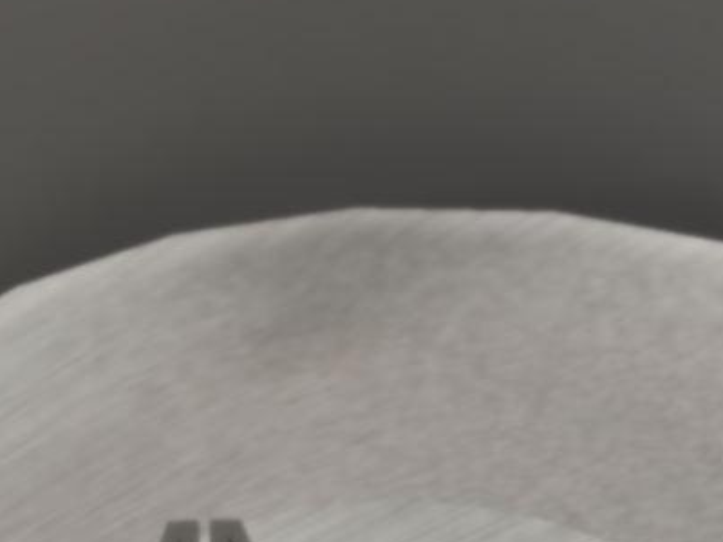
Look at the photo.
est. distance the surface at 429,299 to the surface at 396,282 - 0.4 cm.
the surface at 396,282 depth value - 10.4 cm.
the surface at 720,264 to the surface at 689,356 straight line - 1.2 cm.
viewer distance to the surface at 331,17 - 11.5 cm.
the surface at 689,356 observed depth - 10.8 cm.
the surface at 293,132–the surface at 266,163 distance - 0.5 cm.
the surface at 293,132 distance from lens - 11.9 cm.
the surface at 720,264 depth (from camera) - 10.0 cm.
